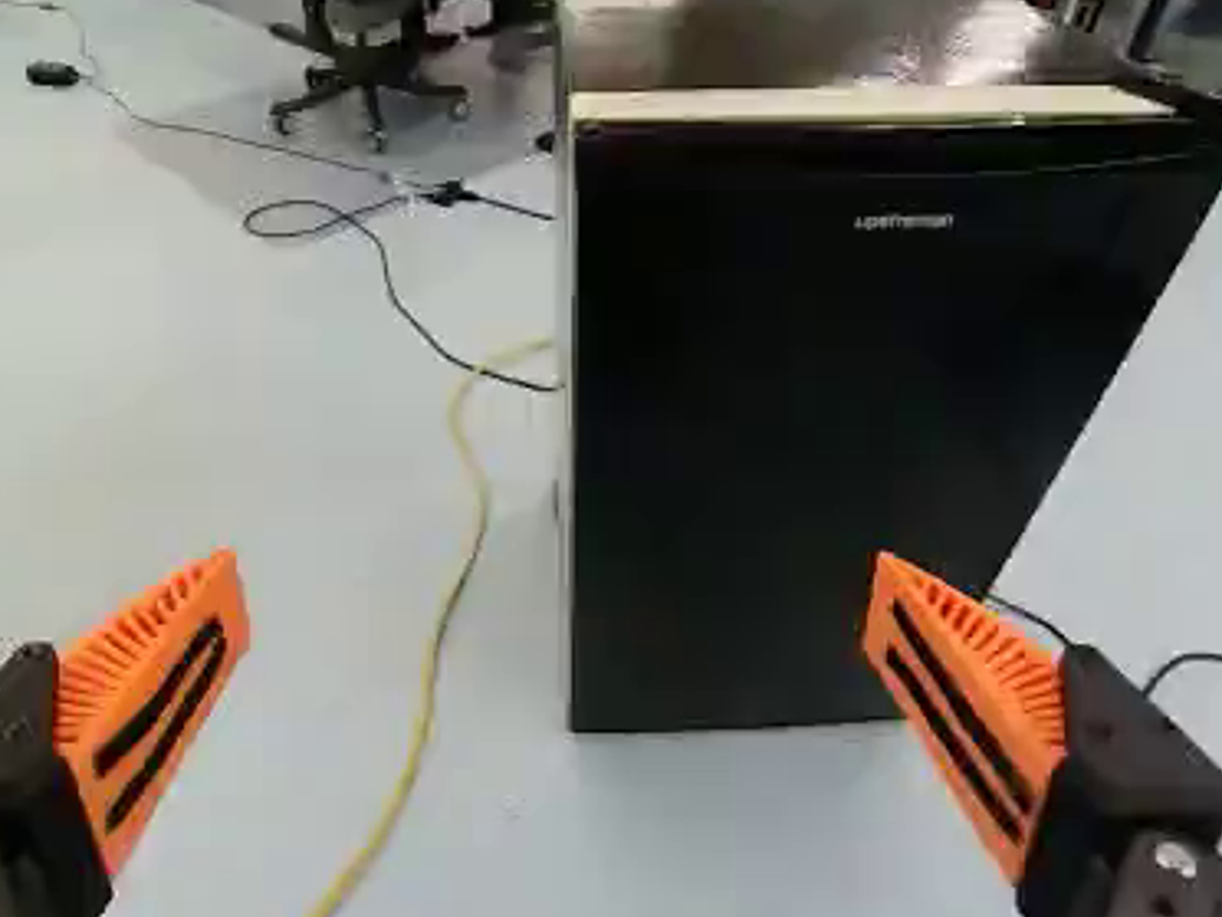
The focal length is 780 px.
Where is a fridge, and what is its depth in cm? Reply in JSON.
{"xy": [872, 376], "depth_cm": 63.4}
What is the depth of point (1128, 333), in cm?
61.8
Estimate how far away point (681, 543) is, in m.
0.763
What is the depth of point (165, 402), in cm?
150.7
